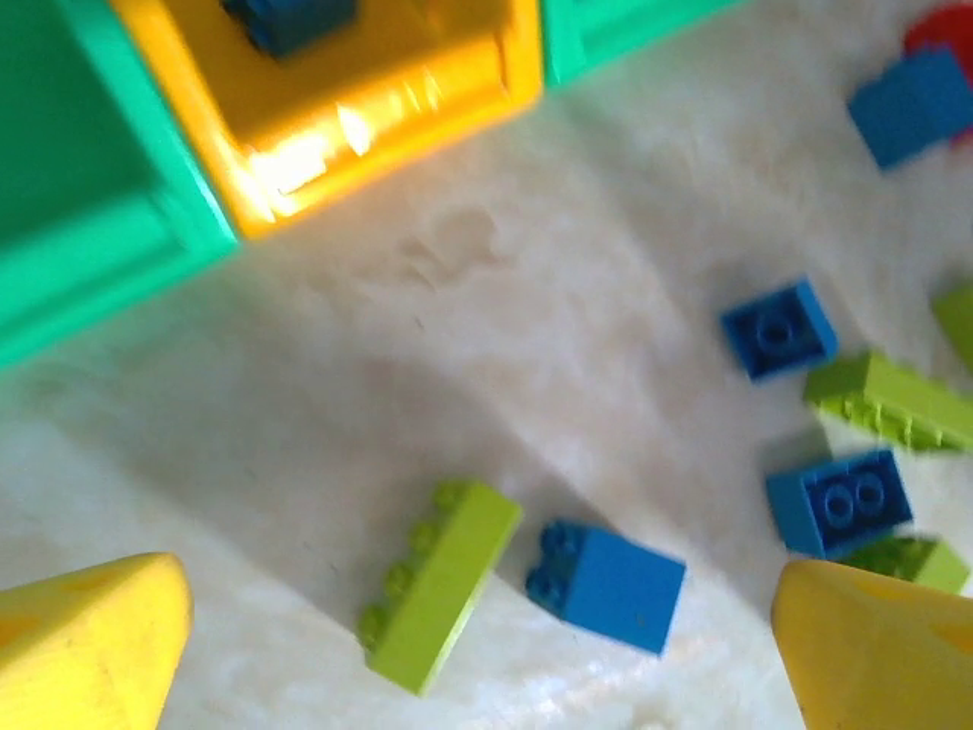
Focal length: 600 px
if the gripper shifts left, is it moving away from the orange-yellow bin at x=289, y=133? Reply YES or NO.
NO

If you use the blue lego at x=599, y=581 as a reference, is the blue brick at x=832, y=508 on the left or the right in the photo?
Right

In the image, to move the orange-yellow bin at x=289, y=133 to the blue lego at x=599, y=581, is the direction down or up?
Down

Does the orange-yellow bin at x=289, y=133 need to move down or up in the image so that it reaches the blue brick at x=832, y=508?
Down

